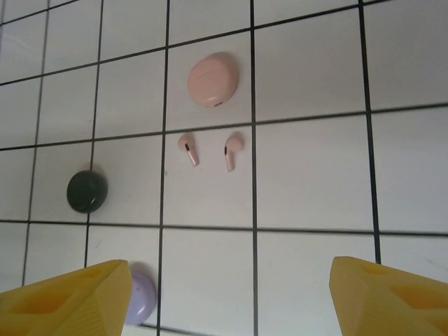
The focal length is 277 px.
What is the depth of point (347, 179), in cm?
23.2
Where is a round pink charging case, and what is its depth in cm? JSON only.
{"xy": [212, 79], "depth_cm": 26.8}
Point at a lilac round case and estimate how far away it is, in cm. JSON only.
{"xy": [140, 298], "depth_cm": 27.0}
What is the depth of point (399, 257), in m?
0.212
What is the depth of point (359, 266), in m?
0.080
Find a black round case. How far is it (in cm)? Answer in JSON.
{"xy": [87, 190], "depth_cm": 30.5}
